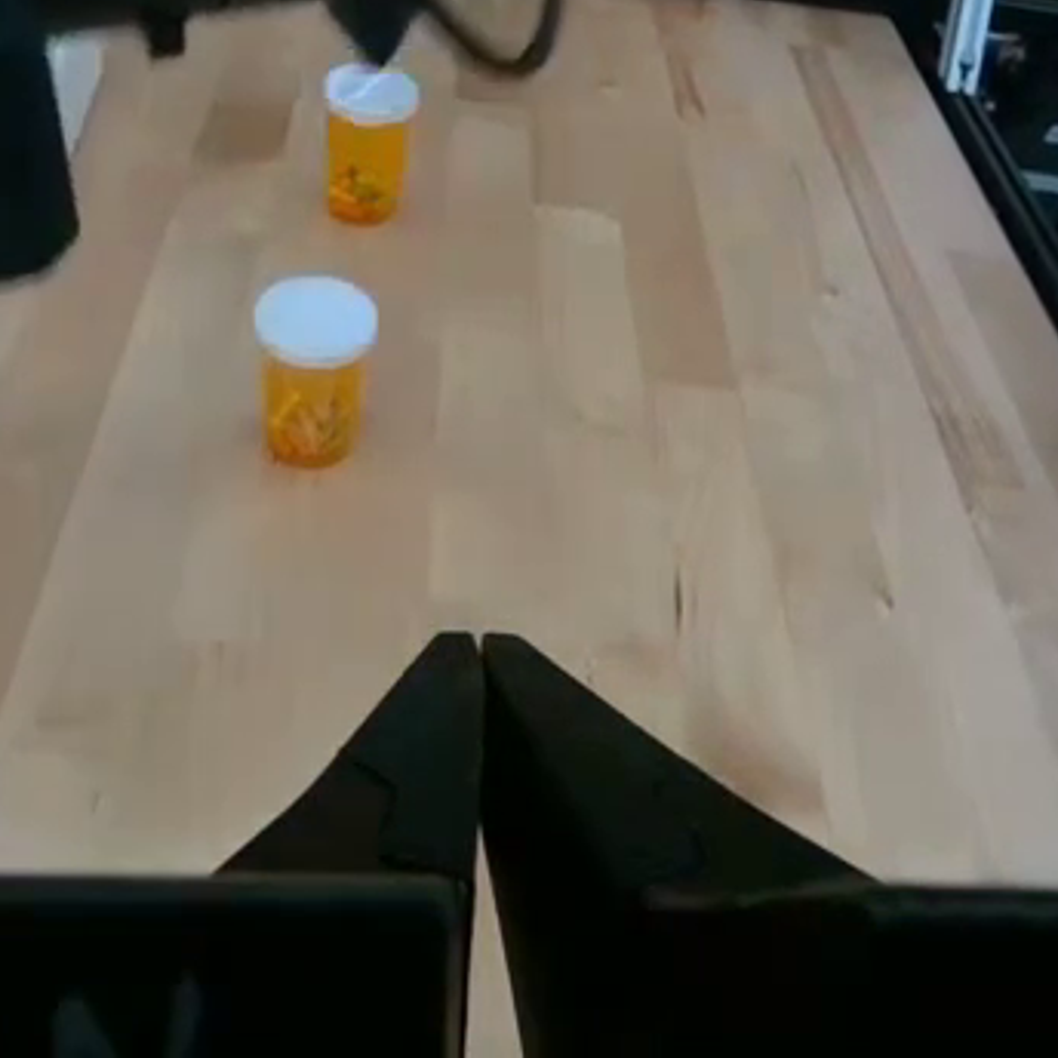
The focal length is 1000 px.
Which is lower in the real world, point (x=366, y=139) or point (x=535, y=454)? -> Point (x=535, y=454).
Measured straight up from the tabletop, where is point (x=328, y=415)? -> Approx. 3.0 centimetres.
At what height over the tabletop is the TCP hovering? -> Approx. 21.4 centimetres.
